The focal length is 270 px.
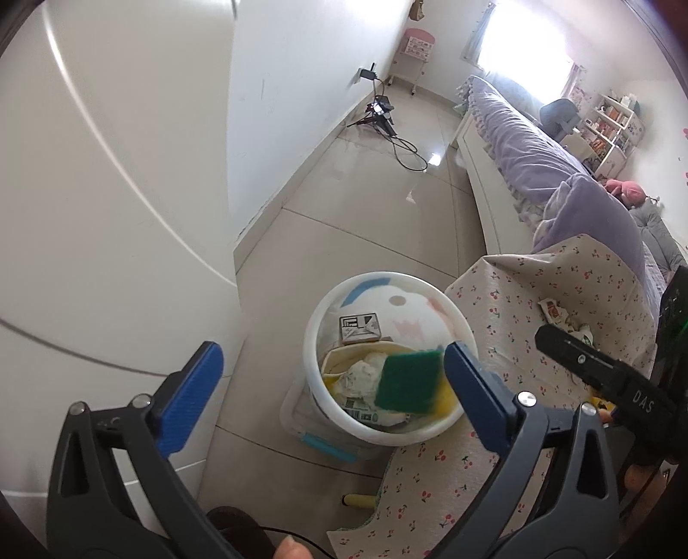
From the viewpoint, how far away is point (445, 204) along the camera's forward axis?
1.025m

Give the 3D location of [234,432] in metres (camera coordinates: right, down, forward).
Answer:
(-0.184, 0.305, 0.404)

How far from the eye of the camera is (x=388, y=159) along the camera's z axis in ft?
3.692

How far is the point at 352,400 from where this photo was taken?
0.287 meters

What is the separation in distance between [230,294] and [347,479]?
1.359 feet

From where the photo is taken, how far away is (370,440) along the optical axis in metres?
0.192

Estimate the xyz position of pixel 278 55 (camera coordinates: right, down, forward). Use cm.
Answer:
(-9.4, -37.3, 34.0)

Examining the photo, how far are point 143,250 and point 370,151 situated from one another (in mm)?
1173

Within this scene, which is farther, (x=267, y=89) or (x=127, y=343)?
(x=267, y=89)

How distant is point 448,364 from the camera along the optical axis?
98mm

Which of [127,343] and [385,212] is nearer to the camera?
[127,343]

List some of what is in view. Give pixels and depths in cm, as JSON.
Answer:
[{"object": "table", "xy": [516, 310], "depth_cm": 30.4}, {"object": "flat wrapper", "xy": [379, 415], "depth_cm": 28.2}, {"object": "bin", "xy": [389, 357], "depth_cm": 26.2}, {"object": "sponge", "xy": [411, 381], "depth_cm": 23.3}, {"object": "purple bed", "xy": [529, 146], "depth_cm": 58.6}, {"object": "small box", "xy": [360, 328], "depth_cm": 32.0}]

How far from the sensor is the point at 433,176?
1.142 metres

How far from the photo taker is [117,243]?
0.098 meters

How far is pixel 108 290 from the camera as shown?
0.320 feet

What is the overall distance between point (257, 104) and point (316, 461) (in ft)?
2.156

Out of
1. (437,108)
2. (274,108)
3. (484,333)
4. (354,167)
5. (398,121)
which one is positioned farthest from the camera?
(437,108)

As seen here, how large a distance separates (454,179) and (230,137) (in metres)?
1.172
